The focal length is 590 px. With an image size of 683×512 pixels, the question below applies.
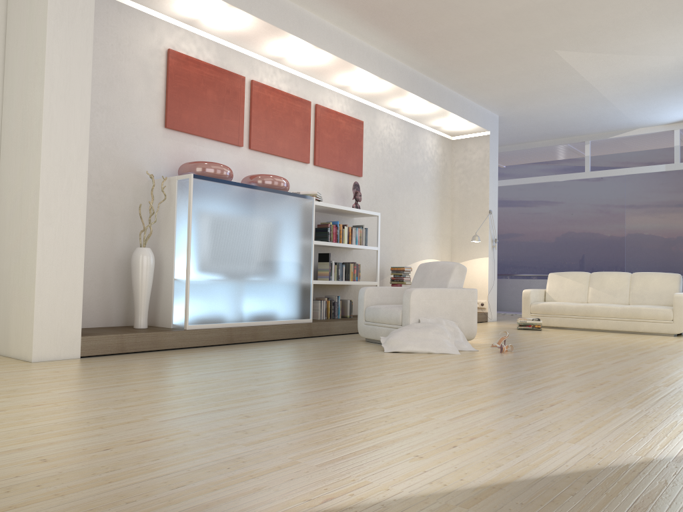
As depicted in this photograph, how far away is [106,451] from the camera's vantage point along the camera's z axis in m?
2.08

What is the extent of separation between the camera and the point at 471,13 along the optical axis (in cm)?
647

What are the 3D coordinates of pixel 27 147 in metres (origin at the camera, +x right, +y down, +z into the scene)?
(-2.34, -0.81, 4.39)

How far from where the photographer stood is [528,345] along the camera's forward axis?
6193 millimetres

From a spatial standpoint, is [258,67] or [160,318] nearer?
[160,318]

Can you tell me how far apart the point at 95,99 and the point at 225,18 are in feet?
5.12

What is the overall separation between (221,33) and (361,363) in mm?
3915

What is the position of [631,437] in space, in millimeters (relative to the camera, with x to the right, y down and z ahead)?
(1197, 748, 2444)

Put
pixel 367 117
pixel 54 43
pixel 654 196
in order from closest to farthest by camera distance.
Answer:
pixel 54 43
pixel 367 117
pixel 654 196

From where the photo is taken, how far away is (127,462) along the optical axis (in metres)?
1.97

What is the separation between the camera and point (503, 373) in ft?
13.6

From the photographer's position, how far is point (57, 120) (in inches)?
171

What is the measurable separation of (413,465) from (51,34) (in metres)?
4.04

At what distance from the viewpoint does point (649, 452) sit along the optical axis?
222 cm

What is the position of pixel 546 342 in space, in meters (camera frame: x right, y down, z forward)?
(2.27, 0.95, 6.53)

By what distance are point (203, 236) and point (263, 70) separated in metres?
2.55

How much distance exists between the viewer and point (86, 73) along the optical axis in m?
4.51

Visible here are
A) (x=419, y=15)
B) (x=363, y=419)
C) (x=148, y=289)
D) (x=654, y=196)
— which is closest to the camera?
(x=363, y=419)

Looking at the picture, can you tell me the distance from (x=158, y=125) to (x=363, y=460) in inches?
184

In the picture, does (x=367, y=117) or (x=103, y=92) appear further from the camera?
(x=367, y=117)

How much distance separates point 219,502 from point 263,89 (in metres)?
5.89

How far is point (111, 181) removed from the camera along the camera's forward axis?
5.42 meters

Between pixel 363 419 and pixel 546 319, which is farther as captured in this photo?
pixel 546 319
